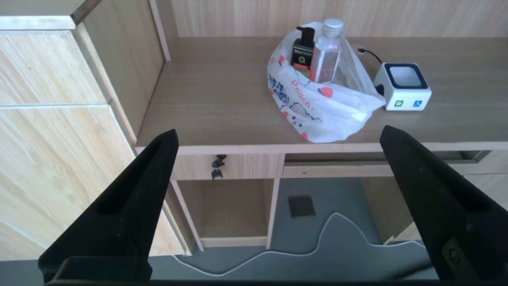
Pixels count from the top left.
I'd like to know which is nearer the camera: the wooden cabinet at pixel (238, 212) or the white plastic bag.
white plastic bag
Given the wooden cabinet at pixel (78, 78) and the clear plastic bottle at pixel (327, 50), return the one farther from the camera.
clear plastic bottle
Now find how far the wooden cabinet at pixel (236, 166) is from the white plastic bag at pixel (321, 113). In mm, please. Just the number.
214
